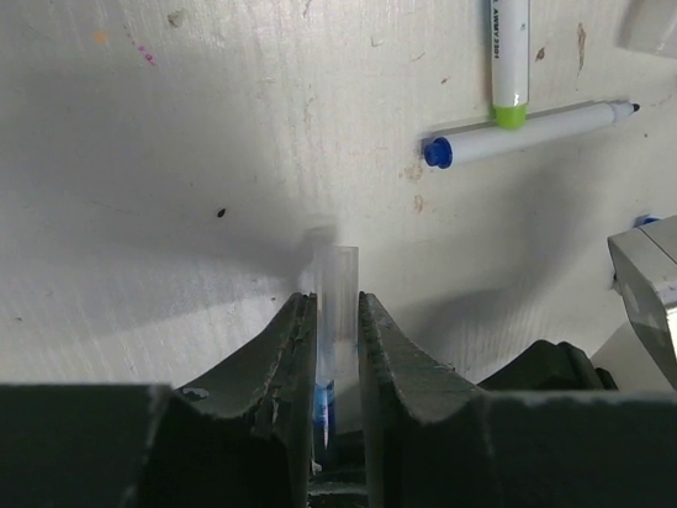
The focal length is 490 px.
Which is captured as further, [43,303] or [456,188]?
[456,188]

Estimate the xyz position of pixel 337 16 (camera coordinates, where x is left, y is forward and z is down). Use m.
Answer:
(0.000, 0.121, -0.060)

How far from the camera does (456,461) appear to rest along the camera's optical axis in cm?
3.5

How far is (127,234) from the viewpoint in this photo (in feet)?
0.425

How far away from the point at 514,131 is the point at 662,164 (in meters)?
0.094

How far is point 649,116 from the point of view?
0.184m

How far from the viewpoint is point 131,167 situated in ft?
0.396

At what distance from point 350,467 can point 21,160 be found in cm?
14.9

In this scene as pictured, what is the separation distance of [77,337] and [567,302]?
203mm

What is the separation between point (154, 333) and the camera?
14.9cm

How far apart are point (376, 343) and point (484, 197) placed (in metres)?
0.093

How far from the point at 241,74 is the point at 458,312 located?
12.9cm

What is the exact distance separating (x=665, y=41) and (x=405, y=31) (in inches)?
3.57

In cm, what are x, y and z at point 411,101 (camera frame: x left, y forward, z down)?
(-2.1, 14.2, -4.5)

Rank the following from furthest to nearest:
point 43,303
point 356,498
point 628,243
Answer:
point 356,498 > point 628,243 > point 43,303

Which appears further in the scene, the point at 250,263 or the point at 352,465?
the point at 352,465

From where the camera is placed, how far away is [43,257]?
124 millimetres

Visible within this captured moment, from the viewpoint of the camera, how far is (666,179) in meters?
0.209

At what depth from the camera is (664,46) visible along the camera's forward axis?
154 millimetres

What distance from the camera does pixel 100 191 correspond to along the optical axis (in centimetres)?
12.1

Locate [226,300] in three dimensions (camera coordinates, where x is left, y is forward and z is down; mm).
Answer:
(35, 153, 15)

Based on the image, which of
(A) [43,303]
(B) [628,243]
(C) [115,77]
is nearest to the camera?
(C) [115,77]

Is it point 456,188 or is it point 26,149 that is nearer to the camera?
point 26,149
